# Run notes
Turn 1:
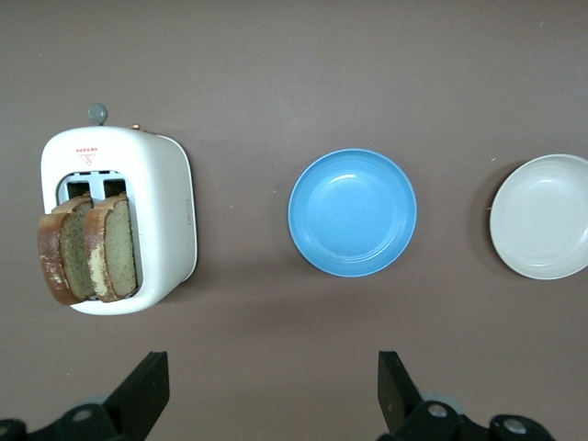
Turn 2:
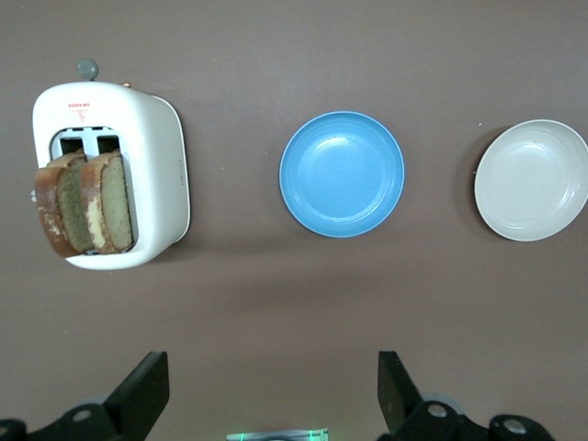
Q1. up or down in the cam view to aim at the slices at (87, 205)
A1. up

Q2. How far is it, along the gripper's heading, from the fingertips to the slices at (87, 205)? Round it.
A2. about 7 inches

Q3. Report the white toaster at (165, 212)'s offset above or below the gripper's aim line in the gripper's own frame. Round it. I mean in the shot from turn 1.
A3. up 2 inches

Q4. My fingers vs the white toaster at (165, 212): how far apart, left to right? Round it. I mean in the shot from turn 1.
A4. left 6 inches

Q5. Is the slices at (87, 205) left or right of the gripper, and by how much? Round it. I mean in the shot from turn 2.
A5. left 8 inches

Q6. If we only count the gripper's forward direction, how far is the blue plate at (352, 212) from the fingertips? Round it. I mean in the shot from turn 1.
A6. about 16 inches

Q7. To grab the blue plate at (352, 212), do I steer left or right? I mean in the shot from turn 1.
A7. right

